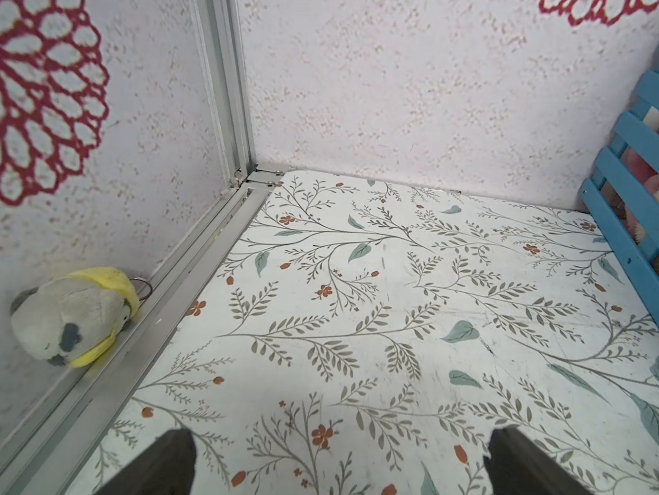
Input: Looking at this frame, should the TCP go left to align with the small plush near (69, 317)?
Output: yes
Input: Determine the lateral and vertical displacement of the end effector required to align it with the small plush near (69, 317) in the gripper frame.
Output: left: 0.19 meters and down: 0.05 meters
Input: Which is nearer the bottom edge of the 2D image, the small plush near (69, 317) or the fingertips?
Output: the fingertips
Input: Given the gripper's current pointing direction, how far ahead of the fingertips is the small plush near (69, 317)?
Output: 0.12 meters
